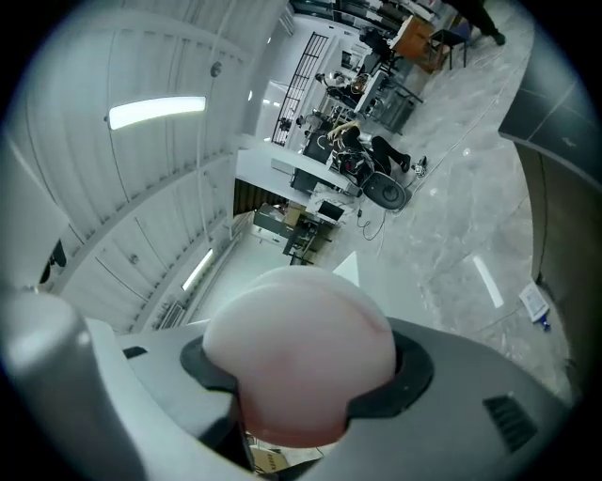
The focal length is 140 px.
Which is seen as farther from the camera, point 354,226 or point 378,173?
point 354,226

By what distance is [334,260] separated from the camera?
8.067 feet

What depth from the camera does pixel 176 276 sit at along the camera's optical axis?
219.9 centimetres

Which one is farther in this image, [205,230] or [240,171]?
[240,171]

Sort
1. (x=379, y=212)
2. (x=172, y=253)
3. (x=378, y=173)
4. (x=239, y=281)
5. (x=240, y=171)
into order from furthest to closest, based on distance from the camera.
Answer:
(x=239, y=281)
(x=240, y=171)
(x=172, y=253)
(x=379, y=212)
(x=378, y=173)

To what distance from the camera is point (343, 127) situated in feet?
4.478

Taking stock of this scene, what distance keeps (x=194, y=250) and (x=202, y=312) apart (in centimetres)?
187.3

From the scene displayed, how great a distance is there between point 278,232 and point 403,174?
3274mm

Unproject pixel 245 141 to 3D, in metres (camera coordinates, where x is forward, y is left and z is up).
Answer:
(2.300, 1.141, 1.960)

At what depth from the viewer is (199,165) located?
1822 mm

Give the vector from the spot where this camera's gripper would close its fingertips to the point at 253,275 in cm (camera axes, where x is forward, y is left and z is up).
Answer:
(430.8, 163.2, -104.5)

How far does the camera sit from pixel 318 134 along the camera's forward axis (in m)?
2.279

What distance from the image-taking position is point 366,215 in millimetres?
1946

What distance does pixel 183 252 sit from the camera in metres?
2.497

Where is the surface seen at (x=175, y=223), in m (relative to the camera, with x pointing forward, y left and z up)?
(1.986, 2.259, 0.336)

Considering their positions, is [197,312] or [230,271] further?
[230,271]

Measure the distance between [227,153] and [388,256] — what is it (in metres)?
3.273

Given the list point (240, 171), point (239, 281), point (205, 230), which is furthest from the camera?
point (239, 281)

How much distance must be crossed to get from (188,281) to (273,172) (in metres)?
3.313

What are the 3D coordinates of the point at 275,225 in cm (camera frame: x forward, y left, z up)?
(387.4, 79.6, 45.0)

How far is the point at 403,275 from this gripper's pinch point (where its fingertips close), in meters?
1.187

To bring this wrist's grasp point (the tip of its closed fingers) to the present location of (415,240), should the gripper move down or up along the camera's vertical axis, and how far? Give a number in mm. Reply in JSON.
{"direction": "up", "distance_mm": 70}

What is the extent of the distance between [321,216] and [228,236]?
331.6cm

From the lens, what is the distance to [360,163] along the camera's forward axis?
1271 mm

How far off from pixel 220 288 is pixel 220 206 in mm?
2394

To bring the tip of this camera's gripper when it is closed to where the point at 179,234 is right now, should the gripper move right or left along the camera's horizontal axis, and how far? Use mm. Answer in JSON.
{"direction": "left", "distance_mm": 2363}

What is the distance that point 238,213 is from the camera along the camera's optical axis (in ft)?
13.459
